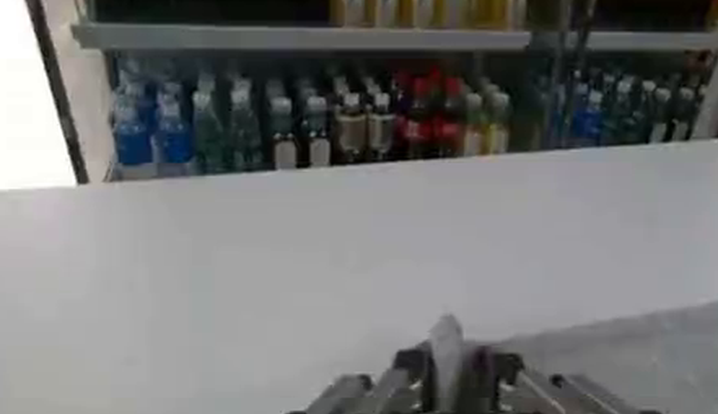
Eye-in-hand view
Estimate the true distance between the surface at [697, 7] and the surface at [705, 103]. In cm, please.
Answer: The distance is about 22.1 cm.
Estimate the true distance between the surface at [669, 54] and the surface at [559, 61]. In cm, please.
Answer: The distance is about 37.7 cm.
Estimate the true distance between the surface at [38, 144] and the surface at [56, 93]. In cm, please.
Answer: The distance is about 91.5 cm.
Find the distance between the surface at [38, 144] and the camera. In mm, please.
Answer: Close to 1768 mm.
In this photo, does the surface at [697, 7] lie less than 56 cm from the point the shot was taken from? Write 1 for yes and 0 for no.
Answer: 0
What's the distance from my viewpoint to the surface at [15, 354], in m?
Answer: 0.214 m or so.
